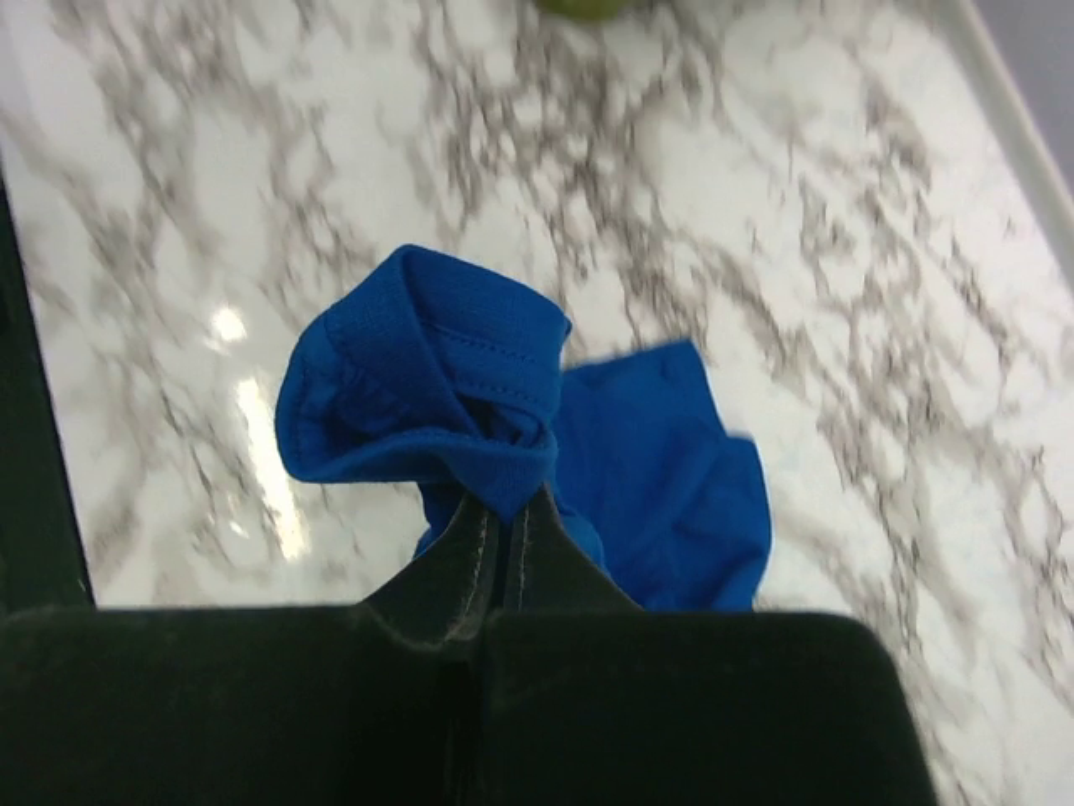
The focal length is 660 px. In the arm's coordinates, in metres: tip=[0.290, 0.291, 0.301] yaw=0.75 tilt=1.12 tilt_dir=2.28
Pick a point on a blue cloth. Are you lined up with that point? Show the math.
Blue cloth: at (427, 382)
Going straight down, the gripper lands at: (514, 493)
Offset right in the image ≈ -0.018 m
Offset up in the image ≈ 0.016 m
Image right, in the arm's axes = (cos(yaw), sin(yaw)) = (cos(0.75), sin(0.75)) = (0.732, 0.682)
Image up, in the arm's axes = (-sin(yaw), cos(yaw)) = (-0.682, 0.732)
Move = offset right × image right + offset up × image up = -0.018 × (0.732, 0.682) + 0.016 × (-0.682, 0.732) = (-0.024, -0.001) m
Goal = tip + move = (0.290, 0.291) + (-0.024, -0.001) = (0.266, 0.290) m
Length of the move = √((-0.024)² + (-0.001)²) = 0.024 m
Lined up (within 0.02 m)? 0.024 ≥ 0.02, so no
